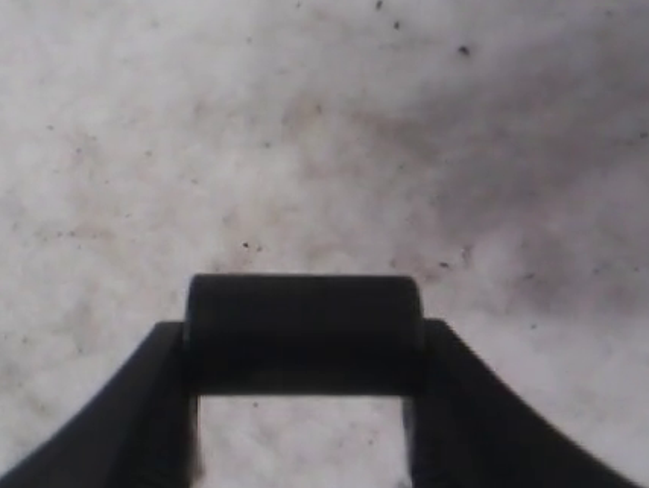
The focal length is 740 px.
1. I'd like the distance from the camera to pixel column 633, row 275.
13.3 centimeters.
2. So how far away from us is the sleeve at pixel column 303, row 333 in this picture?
Looks like 10.9 centimeters.
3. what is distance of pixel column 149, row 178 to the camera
Looks like 16.4 centimeters.
